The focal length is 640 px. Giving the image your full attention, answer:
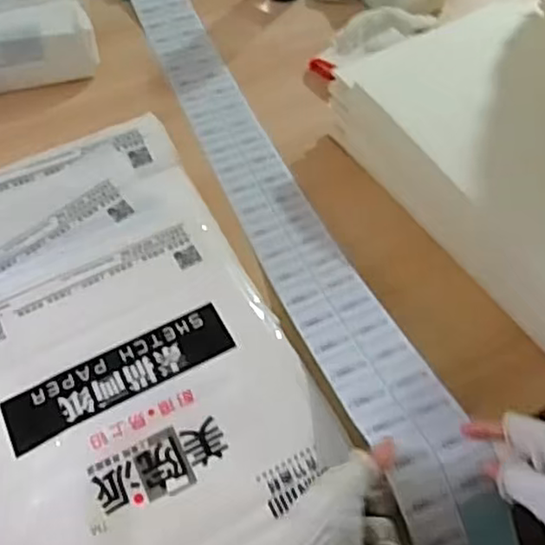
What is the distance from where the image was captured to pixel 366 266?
2.176ft

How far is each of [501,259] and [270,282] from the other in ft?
0.707

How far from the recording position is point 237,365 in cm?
58.6

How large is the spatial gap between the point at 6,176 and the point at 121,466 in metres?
0.344

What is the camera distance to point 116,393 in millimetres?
564

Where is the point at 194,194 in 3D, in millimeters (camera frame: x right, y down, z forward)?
(-88, -89, 697)

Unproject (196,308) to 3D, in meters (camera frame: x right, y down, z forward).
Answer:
(-0.074, 0.030, 0.612)

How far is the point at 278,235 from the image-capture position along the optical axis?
2.238 feet

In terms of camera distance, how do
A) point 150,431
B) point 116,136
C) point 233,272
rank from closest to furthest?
1. point 150,431
2. point 233,272
3. point 116,136

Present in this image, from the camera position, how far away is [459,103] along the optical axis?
26.45 inches

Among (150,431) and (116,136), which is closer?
(150,431)

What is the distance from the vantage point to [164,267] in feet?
2.078

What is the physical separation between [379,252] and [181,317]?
21.2 centimetres

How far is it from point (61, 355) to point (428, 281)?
0.355 meters

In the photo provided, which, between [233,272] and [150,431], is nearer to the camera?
[150,431]

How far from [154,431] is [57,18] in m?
0.510

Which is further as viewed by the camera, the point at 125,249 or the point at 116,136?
the point at 116,136

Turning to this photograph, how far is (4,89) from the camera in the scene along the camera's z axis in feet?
2.503

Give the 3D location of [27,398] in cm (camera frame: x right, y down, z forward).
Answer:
(-21.4, 10.6, 55.9)

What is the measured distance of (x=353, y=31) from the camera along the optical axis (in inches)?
32.04

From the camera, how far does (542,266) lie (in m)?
0.557

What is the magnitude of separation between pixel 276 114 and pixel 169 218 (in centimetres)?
21.4

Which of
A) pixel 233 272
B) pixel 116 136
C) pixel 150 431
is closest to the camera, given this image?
pixel 150 431
